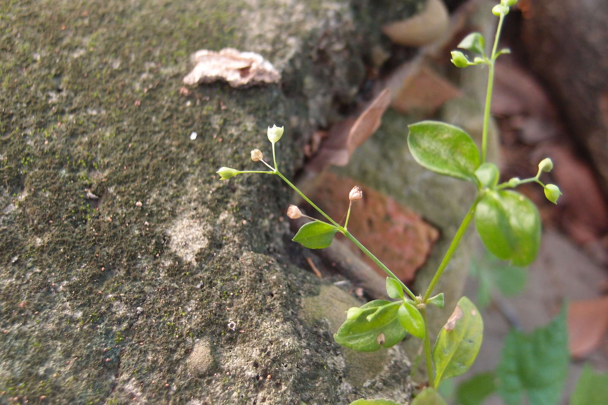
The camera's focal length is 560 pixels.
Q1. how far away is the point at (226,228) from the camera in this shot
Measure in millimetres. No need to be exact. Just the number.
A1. 144

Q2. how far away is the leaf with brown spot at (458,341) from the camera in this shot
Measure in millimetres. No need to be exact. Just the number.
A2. 132

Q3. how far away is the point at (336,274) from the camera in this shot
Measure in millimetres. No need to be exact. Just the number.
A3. 162

